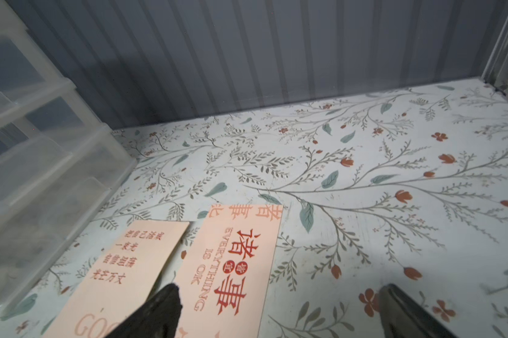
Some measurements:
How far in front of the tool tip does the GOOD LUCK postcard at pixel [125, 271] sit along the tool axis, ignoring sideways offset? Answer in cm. 8.6cm
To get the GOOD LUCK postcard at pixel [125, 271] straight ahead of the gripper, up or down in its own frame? Down
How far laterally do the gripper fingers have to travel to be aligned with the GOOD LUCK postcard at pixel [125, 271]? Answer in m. Left: 0.163m
